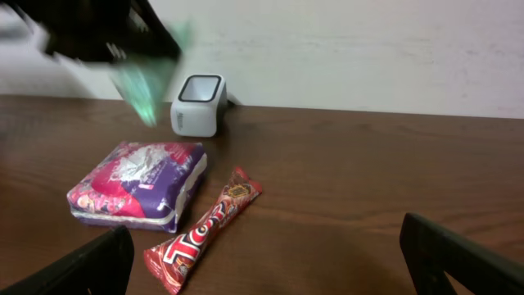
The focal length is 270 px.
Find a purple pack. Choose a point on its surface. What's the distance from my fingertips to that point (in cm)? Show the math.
Where the fingertips would meet: at (259, 244), depth ≈ 9.5 cm
Purple pack: at (135, 192), depth ≈ 28.8 cm
Forward = object depth - fingertip depth = 28.8 - 9.5 = 19.3 cm
Right of the fingertips ≈ -13.5 cm
Down from the fingertips ≈ 1.5 cm
Total distance = √(forward² + right² + down²) = √(19.3² + (-13.5)² + 1.5²) = 23.6 cm
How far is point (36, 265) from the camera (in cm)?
27.6
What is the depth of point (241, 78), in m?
0.59
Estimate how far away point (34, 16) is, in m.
0.19
